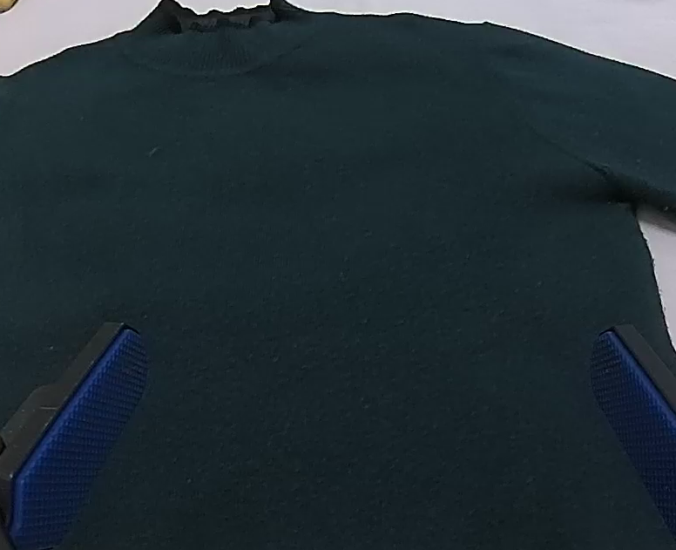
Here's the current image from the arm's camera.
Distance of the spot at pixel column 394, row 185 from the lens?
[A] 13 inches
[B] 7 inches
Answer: A
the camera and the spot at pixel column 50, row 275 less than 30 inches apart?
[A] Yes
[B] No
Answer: A
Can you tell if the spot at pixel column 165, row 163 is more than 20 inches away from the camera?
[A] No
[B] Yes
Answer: A
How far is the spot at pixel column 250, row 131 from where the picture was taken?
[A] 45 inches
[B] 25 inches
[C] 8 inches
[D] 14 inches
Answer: D
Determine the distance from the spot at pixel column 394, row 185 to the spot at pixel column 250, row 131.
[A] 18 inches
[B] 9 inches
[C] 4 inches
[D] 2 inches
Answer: C
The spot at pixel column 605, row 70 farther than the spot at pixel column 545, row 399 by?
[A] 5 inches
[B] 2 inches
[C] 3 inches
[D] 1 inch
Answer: A
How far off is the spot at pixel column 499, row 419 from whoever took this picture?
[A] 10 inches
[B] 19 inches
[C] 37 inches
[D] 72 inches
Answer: A
